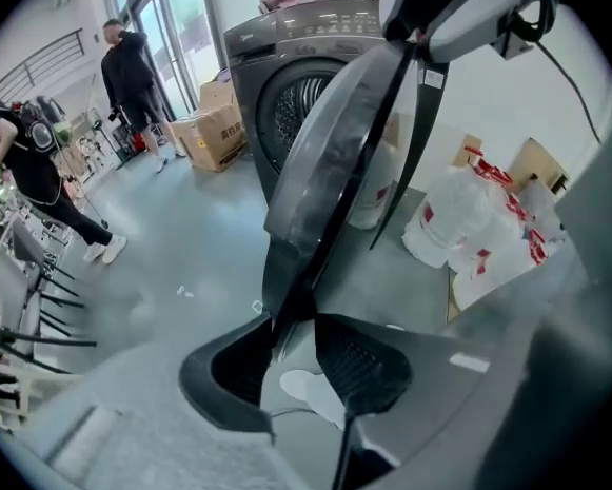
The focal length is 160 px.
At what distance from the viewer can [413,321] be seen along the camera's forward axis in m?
0.592

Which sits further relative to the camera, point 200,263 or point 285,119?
point 200,263

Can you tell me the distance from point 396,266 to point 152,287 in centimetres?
130.1

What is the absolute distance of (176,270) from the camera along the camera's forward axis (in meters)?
0.712

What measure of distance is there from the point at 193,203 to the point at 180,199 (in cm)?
17.8

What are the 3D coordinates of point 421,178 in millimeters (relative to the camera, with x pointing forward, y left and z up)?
(919, -801, 445)

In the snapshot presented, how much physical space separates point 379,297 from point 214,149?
149.9 centimetres

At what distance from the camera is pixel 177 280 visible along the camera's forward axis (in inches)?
26.89

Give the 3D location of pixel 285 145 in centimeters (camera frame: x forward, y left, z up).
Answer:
(53.3, 7.1, 37.2)

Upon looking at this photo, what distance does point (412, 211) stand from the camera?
0.895 meters

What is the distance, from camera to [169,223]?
0.888 metres

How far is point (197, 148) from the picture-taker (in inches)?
39.88

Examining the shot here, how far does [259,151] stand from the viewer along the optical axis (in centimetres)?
55.7

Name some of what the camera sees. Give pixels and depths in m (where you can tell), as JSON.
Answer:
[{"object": "dark grey washing machine", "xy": [296, 65]}, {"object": "cardboard box", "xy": [205, 133], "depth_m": 0.903}]

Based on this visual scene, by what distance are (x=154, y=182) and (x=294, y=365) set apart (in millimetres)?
2040

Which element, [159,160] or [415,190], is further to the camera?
[159,160]

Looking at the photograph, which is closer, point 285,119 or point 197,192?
point 285,119

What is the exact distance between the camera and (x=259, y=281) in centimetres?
69.6
